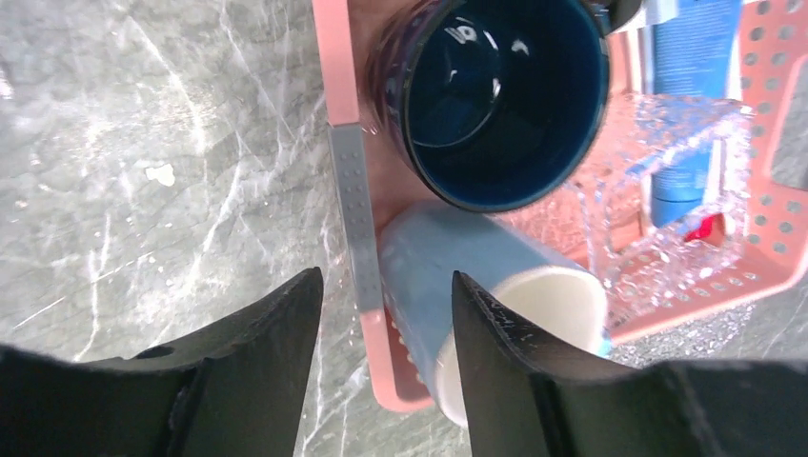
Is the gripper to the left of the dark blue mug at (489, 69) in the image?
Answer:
yes
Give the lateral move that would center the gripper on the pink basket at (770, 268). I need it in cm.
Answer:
Just about 25.5 cm right.
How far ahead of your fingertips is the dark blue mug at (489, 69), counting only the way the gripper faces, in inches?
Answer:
Around 5.0 in forward.
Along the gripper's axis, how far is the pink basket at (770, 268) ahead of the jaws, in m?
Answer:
About 0.076 m.
